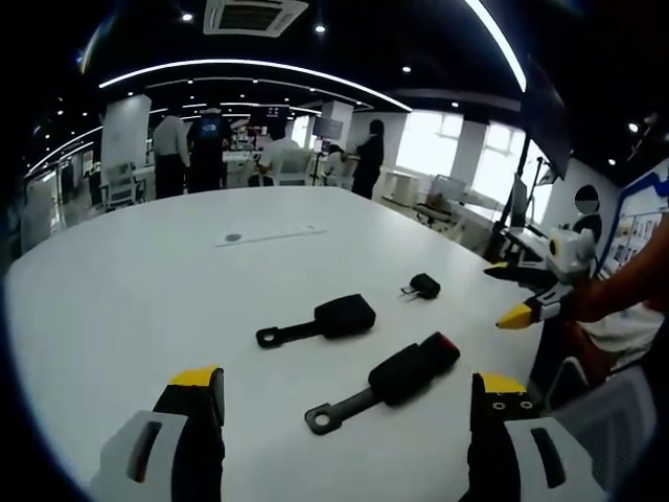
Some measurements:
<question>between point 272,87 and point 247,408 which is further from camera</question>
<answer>Point 272,87.</answer>
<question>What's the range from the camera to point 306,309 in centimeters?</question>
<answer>31.8 centimeters.</answer>
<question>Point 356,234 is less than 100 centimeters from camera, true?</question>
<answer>Yep.</answer>
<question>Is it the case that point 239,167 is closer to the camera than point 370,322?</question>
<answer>Nope.</answer>
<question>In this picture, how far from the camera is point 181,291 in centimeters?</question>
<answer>28.3 centimeters.</answer>
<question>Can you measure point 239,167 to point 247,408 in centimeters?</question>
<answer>299.0 centimeters.</answer>
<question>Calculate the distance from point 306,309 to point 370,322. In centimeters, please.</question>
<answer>9.5 centimeters.</answer>
